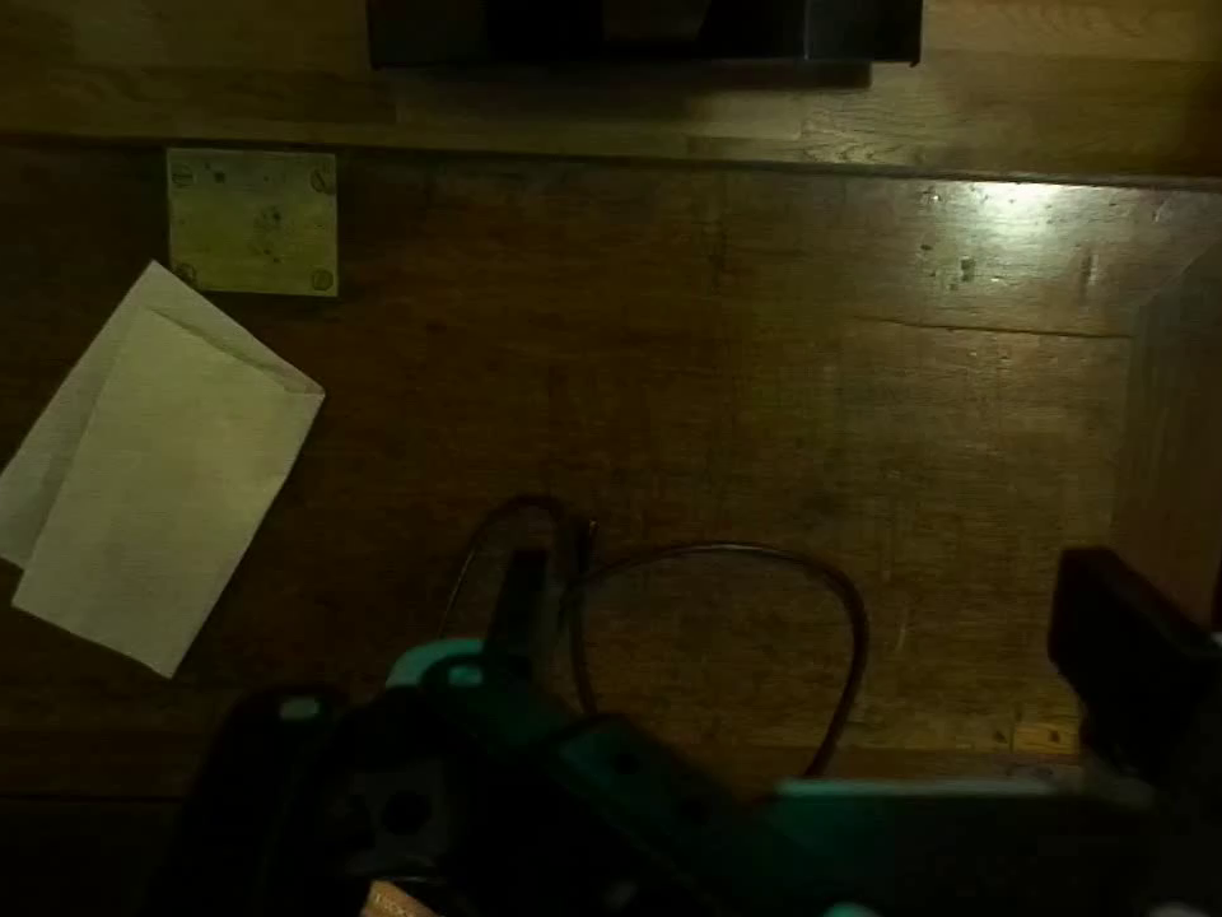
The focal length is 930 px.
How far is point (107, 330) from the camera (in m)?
0.448
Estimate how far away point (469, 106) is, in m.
1.007
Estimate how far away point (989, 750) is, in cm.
49.9
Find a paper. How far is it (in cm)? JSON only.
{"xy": [129, 498], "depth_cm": 46.6}
